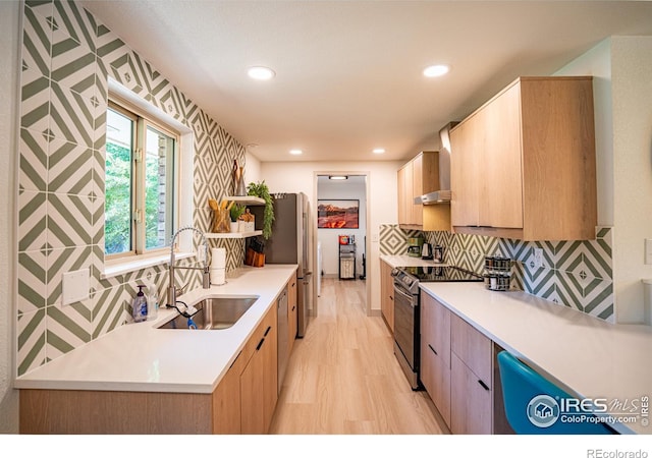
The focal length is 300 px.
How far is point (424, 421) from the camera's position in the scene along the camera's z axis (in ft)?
6.64

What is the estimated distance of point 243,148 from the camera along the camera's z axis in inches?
142

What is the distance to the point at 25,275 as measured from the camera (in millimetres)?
1045

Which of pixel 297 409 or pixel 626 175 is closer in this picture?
pixel 626 175

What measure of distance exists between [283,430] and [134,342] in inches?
47.2

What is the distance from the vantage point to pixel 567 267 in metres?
1.78

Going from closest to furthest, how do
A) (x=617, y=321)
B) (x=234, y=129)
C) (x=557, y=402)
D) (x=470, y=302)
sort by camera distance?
1. (x=557, y=402)
2. (x=617, y=321)
3. (x=470, y=302)
4. (x=234, y=129)

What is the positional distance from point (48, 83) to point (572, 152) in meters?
2.38

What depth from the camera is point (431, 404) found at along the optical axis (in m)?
2.23

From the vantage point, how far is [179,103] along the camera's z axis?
208 cm

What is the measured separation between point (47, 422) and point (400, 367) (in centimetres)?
251

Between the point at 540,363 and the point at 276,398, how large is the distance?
162 cm

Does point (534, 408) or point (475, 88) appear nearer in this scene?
point (534, 408)

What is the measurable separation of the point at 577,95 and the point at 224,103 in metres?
2.23

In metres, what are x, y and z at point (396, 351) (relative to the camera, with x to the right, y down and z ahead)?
(0.70, 1.21, 2.94)

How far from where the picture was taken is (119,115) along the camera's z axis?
167cm

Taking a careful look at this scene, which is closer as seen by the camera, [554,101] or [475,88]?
[554,101]

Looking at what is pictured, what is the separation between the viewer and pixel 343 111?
8.11ft

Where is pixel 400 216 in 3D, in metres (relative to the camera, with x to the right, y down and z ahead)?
(1.06, -0.18, 4.22)

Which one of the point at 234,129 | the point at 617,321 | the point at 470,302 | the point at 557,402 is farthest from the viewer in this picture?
the point at 234,129

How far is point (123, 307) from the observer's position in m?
1.49

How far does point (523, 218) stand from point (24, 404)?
2211 millimetres

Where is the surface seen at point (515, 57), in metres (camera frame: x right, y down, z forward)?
(1.07, -0.96, 1.68)
